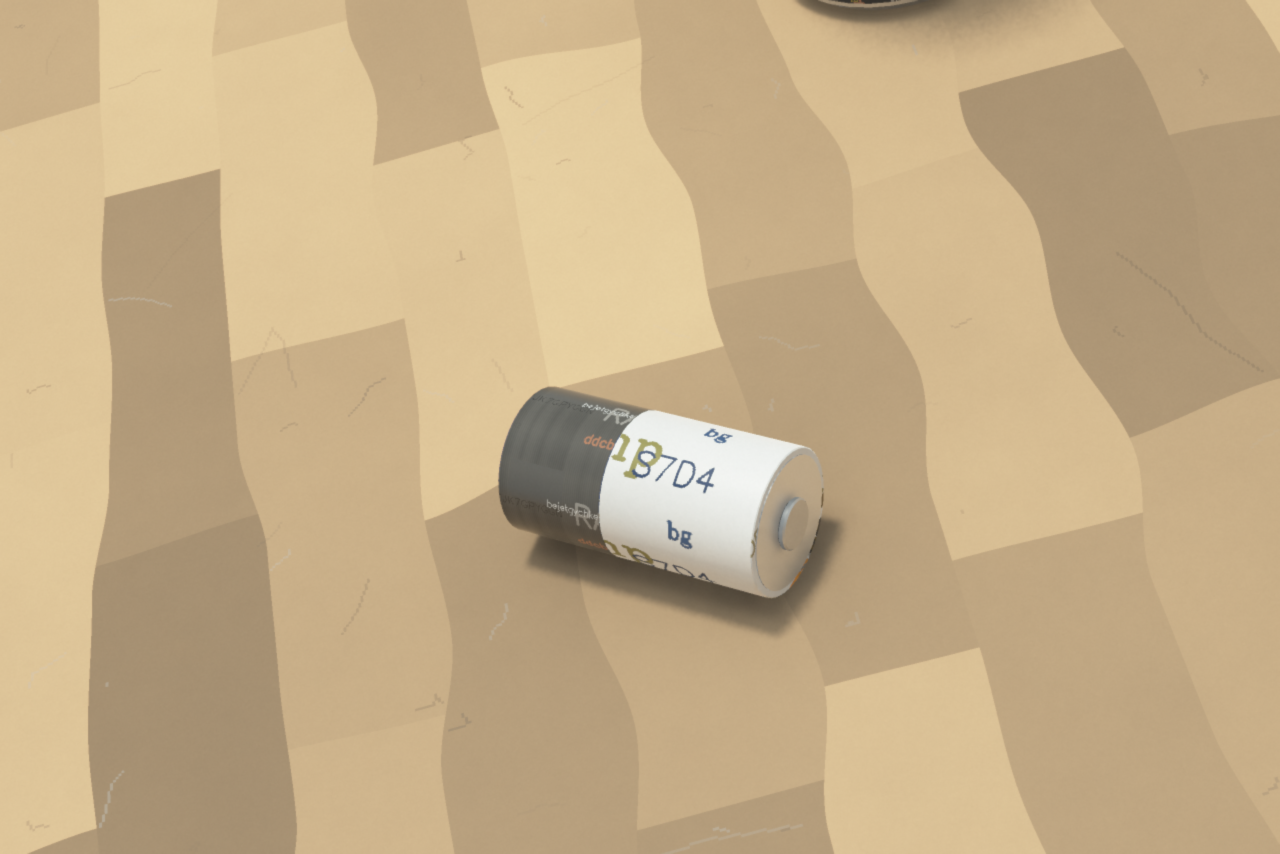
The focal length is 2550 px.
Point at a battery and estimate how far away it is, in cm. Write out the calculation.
Location: (662, 490)
Edge pixels: (502, 451), (817, 529)
Apparent size = √((817 - 502)² + (529 - 451)²) = 325 px
Actual size ≈ 5.5 cm
Depth = focal length × actual size / apparent size = 2550 × 5.5 / 325 = 43.2 cm
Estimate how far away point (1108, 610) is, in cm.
41.4
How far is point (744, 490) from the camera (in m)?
0.41
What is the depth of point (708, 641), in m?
0.43
